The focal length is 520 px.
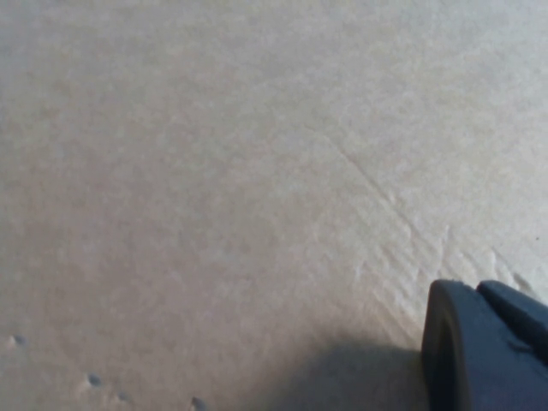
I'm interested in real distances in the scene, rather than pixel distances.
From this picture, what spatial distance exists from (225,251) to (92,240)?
28 millimetres

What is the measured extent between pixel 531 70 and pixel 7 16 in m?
0.162

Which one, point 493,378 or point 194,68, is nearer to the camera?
point 493,378

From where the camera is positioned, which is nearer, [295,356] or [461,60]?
[295,356]

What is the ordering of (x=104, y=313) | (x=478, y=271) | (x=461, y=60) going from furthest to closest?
(x=461, y=60)
(x=478, y=271)
(x=104, y=313)

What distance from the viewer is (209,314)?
0.350 ft

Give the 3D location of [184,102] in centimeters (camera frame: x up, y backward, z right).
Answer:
(2.8, -13.7, -2.4)

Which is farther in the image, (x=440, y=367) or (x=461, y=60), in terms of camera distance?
(x=461, y=60)

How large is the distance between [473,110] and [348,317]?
83 millimetres

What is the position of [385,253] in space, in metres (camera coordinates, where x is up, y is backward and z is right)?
(-0.010, -0.124, 0.026)

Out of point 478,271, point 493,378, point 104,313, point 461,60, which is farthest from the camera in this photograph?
point 461,60

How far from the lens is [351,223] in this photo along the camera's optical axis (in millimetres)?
126

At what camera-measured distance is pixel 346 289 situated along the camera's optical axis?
0.116 metres

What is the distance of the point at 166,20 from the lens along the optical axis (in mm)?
152

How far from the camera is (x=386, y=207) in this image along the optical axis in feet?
0.431

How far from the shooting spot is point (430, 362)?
11.2 centimetres

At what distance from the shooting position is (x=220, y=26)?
15.6 centimetres

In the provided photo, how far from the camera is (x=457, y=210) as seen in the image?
136 mm

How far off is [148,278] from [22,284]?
0.079ft

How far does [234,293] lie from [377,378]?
35 millimetres

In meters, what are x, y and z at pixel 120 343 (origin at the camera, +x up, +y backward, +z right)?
(-0.026, -0.102, -0.030)

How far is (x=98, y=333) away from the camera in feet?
0.332

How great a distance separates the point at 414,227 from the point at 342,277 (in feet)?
0.084
